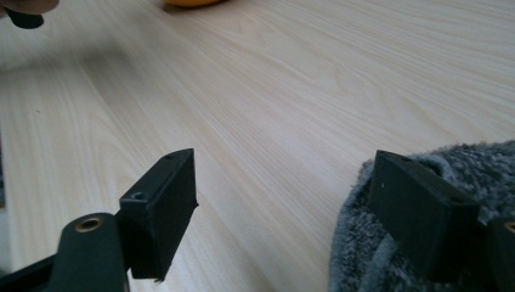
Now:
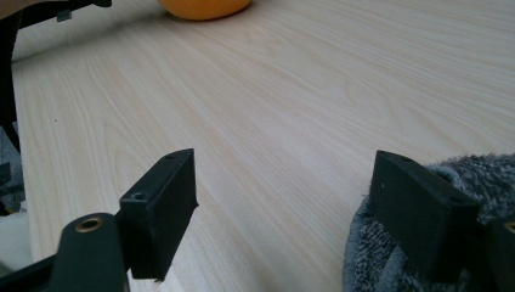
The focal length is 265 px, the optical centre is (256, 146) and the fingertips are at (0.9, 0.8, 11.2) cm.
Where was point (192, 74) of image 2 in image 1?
[180, 64]
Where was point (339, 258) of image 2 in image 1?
[326, 250]
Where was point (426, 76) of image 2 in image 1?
[419, 64]
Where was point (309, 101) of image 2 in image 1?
[299, 90]
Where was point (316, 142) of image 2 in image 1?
[306, 133]
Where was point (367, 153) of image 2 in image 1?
[357, 144]
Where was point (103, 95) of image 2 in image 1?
[88, 85]
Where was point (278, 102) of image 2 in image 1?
[268, 92]
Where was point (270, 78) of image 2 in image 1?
[260, 67]
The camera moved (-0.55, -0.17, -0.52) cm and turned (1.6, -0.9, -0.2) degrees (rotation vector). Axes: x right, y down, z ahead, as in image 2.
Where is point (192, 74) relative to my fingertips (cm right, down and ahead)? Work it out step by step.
In image 1: (180, 64)
Lens distortion: small
Corrected for the turn = (180, 64) rotated by (-1.6, 0.9, 0.2) degrees = (185, 72)
Parallax in x = 185 − 192 = -7 px, too small to triangulate
Estimated depth ≈ 26.3 cm
Right of the camera = (x − centre x) × depth / focal length = (192 − 256) × 26.3 / 265 = -6.4 cm
Down from the camera = (y − centre y) × depth / focal length = (74 − 146) × 26.3 / 265 = -7.1 cm
From the fingertips = (right, down, depth) − fingertips = (-6.4, -7.1, 26.3) − (0.9, 0.8, 11.2) = (-7.3, -7.9, 15.1) cm
Between the fingers? no
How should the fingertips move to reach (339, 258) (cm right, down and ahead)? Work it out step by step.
In image 1: (326, 250)
Lens distortion: small
Corrected for the turn = (326, 250) rotated by (-1.6, 0.9, 0.2) degrees = (331, 259)
Parallax in x = 331 − 339 = -8 px, too small to triangulate
Estimated depth ≈ 13.3 cm
Right of the camera = (x − centre x) × depth / focal length = (339 − 256) × 13.3 / 265 = 4.2 cm
Down from the camera = (y − centre y) × depth / focal length = (258 − 146) × 13.3 / 265 = 5.6 cm
From the fingertips = (right, down, depth) − fingertips = (4.2, 5.6, 13.3) − (0.9, 0.8, 11.2) = (3.3, 4.8, 2.1) cm
Between the fingers? no
